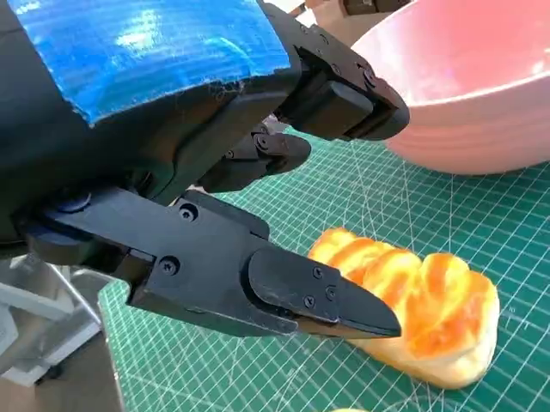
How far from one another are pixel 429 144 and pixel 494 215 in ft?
0.228

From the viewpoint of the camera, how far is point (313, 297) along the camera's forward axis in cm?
9.6

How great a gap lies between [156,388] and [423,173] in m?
0.267

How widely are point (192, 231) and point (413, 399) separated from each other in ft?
0.514

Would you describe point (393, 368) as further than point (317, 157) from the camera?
No

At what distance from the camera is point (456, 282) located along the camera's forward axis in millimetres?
155

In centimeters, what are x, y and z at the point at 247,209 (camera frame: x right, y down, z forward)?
(-2.9, 0.2, 36.2)

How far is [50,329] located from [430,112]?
1.192 metres

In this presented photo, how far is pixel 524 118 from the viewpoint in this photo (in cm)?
16.5

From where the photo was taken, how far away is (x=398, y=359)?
159 mm

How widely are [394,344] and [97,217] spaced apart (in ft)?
0.467

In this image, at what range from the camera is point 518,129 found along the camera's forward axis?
0.171 m

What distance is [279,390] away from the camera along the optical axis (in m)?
0.202

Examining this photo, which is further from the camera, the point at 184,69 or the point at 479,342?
the point at 479,342

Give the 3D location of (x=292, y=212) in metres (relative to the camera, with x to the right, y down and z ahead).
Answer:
(0.018, 0.004, 0.321)

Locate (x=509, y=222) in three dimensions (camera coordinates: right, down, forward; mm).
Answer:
(149, 9, 211)

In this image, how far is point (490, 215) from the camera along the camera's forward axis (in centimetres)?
22.1

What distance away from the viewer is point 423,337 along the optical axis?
0.485 ft

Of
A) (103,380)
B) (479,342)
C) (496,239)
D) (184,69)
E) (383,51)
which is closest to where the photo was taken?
(184,69)

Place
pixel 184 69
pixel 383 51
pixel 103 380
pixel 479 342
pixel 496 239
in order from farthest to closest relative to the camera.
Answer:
pixel 103 380 → pixel 383 51 → pixel 496 239 → pixel 479 342 → pixel 184 69

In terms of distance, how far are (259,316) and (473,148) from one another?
173 mm

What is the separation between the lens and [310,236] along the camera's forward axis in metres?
0.286

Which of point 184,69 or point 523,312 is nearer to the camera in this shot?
point 184,69
